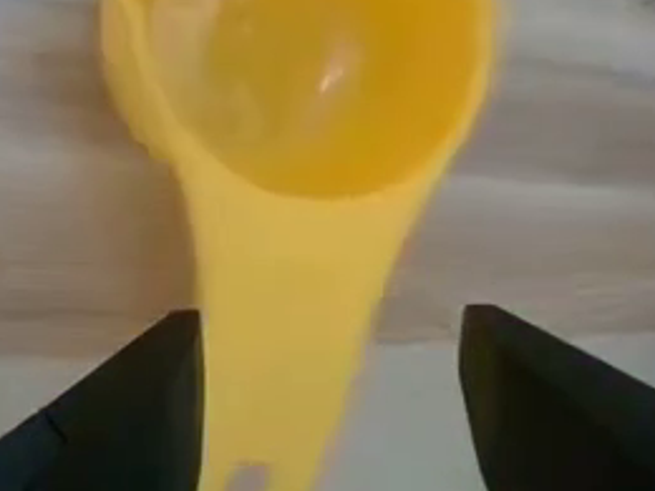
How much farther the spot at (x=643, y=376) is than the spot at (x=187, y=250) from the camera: 78 mm.
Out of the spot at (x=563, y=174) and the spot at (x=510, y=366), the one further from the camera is the spot at (x=563, y=174).
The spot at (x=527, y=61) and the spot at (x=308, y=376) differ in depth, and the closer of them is the spot at (x=308, y=376).
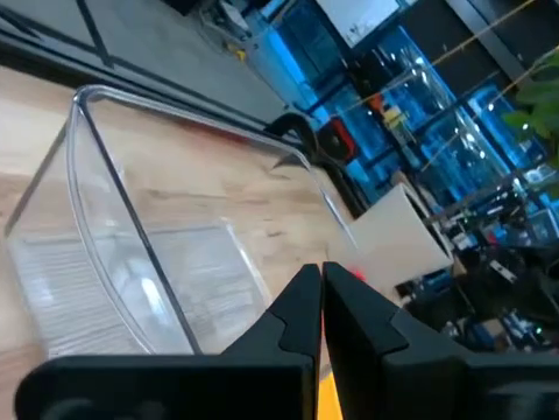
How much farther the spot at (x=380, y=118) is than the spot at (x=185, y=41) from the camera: 895 mm.
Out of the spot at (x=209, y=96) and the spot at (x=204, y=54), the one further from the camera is the spot at (x=204, y=54).
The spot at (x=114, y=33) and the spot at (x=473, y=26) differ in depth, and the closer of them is the spot at (x=114, y=33).
